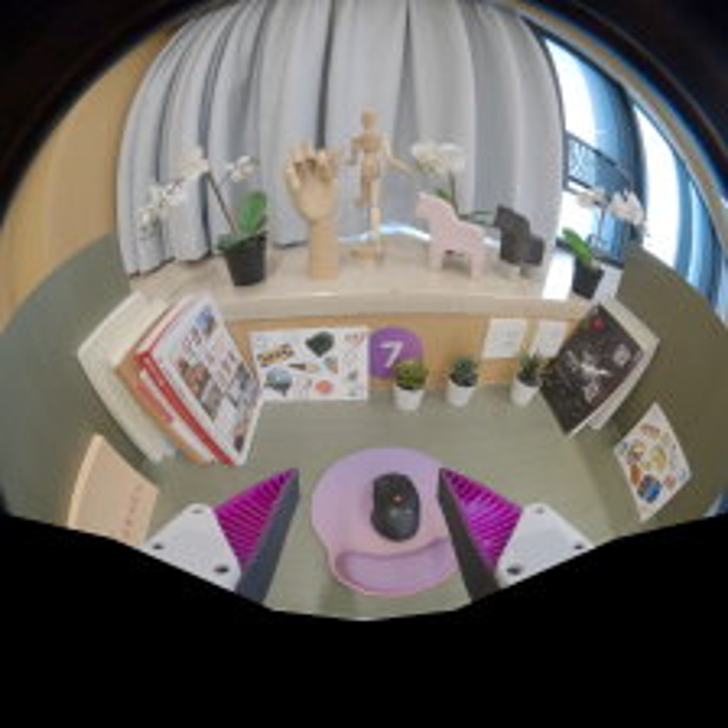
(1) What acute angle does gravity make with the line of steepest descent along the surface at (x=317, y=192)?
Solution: 4°
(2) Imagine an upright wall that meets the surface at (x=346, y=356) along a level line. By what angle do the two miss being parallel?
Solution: 10°
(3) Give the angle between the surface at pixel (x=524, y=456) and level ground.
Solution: 0°
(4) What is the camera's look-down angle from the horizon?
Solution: 39°
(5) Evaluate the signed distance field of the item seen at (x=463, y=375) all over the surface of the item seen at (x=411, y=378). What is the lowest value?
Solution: 4 cm
